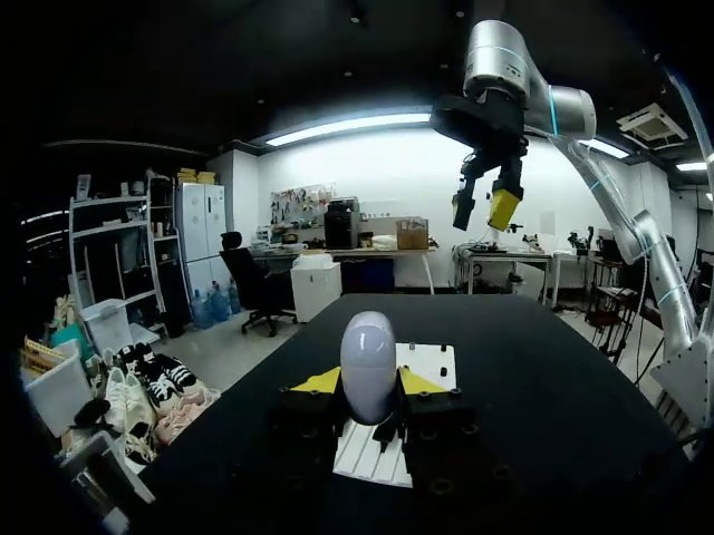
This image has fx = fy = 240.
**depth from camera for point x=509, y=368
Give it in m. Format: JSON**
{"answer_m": 0.340}

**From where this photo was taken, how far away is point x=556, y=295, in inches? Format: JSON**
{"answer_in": 93.7}

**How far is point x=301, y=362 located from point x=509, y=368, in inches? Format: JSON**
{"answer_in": 14.8}

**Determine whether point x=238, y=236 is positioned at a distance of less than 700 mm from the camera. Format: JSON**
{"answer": false}

